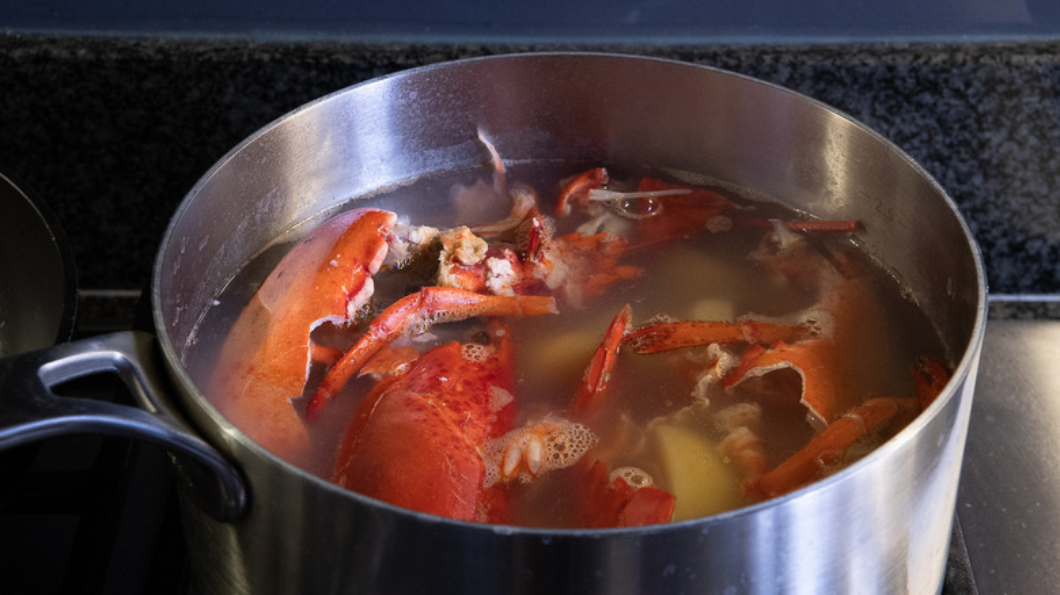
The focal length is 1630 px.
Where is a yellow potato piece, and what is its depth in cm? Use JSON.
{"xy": [695, 473], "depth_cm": 52.6}
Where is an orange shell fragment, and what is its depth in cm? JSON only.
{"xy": [807, 370], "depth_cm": 55.9}
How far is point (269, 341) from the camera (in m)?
0.57
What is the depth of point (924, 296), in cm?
57.9
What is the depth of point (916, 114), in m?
0.70
